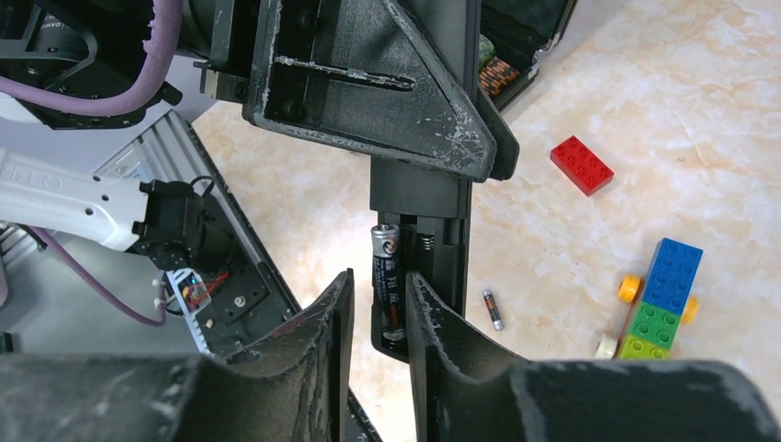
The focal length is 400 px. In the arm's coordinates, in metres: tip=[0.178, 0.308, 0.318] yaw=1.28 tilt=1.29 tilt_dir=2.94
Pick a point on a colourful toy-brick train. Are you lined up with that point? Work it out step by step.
Colourful toy-brick train: at (665, 308)
Going straight down, the gripper lands at: (380, 278)
Gap right in the image ≈ 0.182 m
Gap up in the image ≈ 0.029 m (as if seen from straight overhead; perspective puts the point's pixel below the landing spot)
Image right, in the arm's axes = (cos(yaw), sin(yaw)) = (cos(1.28), sin(1.28)) = (0.287, 0.958)
Image up, in the arm's axes = (-sin(yaw), cos(yaw)) = (-0.958, 0.287)
Move = gap right × image right + gap up × image up = 0.182 × (0.287, 0.958) + 0.029 × (-0.958, 0.287) = (0.024, 0.183) m
Goal = tip + move = (0.178, 0.308) + (0.024, 0.183) = (0.202, 0.491) m
Length of the move = √(0.024² + 0.183²) = 0.185 m
Lined up (within 0.02 m)? 0.185 ≥ 0.02, so no
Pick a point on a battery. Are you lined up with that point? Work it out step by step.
Battery: at (386, 232)
Going straight down, the gripper lands at: (380, 278)
Gap right in the image ≈ 0.006 m
Gap up in the image ≈ 0.011 m
Image right, in the arm's axes = (cos(yaw), sin(yaw)) = (cos(1.28), sin(1.28)) = (0.287, 0.958)
Image up, in the arm's axes = (-sin(yaw), cos(yaw)) = (-0.958, 0.287)
Move = gap right × image right + gap up × image up = 0.006 × (0.287, 0.958) + 0.011 × (-0.958, 0.287) = (-0.009, 0.009) m
Goal = tip + move = (0.178, 0.308) + (-0.009, 0.009) = (0.169, 0.317) m
Length of the move = √((-0.009)² + 0.009²) = 0.013 m
Lined up (within 0.02 m)? 0.013 < 0.02, so yes
